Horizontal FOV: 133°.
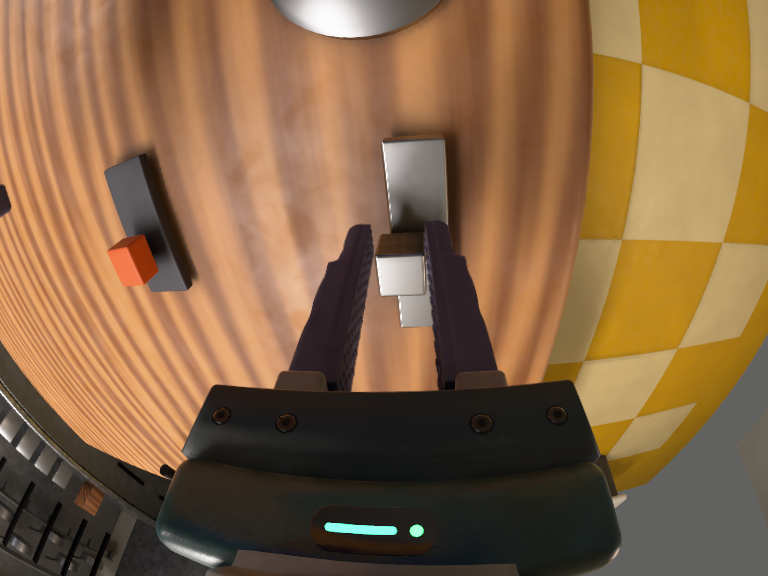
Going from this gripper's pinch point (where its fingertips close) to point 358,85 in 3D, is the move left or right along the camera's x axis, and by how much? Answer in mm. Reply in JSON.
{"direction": "left", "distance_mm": 22}

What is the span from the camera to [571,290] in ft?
4.10

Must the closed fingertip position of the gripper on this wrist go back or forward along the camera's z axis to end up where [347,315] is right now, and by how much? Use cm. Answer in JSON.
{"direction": "back", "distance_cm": 6.3}

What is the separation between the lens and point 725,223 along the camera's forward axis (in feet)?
3.09

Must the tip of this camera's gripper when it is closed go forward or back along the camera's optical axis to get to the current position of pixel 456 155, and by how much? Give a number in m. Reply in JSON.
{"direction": "forward", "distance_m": 0.019}

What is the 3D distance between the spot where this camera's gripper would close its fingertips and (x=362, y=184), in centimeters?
5.7

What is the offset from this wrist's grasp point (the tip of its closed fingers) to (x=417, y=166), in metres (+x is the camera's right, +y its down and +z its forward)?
(0.011, -0.040, 0.004)

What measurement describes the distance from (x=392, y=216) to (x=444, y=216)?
0.03 m

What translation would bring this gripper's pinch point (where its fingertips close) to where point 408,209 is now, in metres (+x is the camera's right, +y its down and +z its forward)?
(0.007, -0.019, 0.019)

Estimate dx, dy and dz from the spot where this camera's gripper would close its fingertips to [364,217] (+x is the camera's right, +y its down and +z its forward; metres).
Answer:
(-0.020, -0.021, 0.048)

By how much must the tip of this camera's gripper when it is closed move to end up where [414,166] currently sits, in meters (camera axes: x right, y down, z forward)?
(0.009, -0.040, 0.004)

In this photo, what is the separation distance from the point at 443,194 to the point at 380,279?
6.0 centimetres

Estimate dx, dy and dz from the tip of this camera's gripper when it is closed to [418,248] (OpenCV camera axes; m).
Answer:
(0.010, 0.006, 0.002)

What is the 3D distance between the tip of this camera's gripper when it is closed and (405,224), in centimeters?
2.8

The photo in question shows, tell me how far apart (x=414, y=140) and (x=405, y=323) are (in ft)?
0.41

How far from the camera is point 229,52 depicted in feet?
0.51

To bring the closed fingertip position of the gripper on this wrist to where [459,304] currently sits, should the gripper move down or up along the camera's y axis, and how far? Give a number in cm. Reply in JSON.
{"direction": "down", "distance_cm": 3.1}

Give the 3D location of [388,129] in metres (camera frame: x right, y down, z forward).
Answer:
(0.003, -0.094, 0.180)

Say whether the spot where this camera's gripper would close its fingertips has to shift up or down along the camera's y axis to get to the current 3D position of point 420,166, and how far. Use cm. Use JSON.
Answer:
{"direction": "up", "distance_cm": 4.0}

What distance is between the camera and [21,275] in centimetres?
29.5
